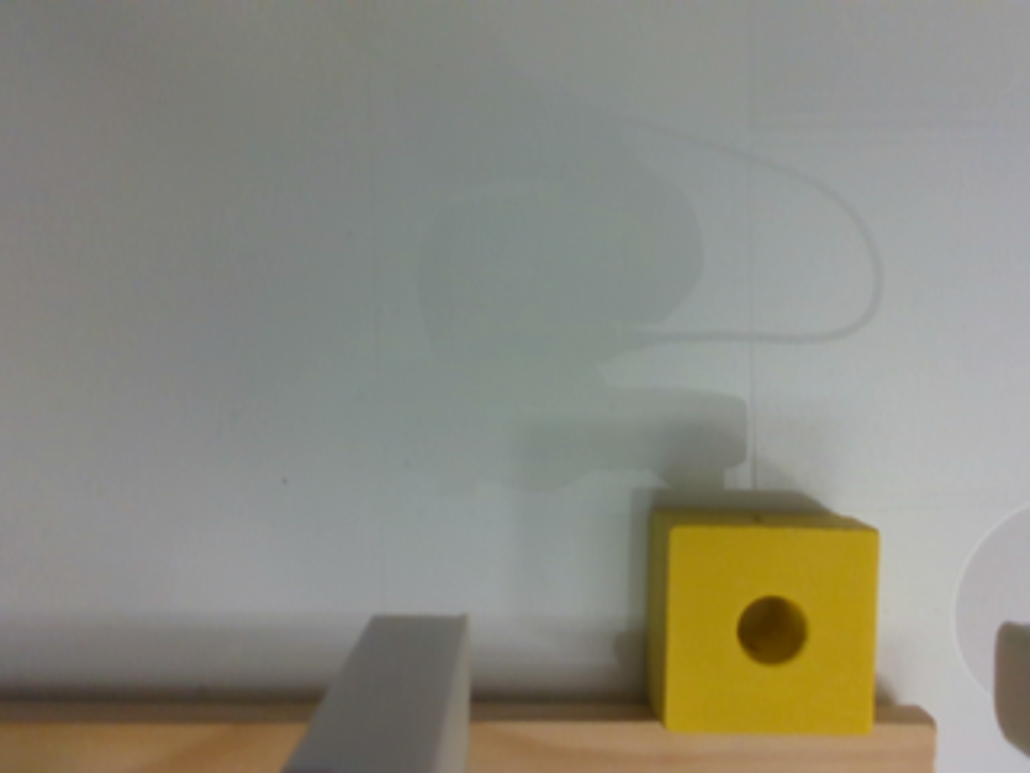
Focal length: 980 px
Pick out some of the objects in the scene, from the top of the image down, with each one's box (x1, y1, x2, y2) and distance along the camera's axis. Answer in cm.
1. yellow cube with hole: [647, 512, 879, 734], 25.8 cm
2. wooden plank: [0, 702, 937, 773], 24.0 cm

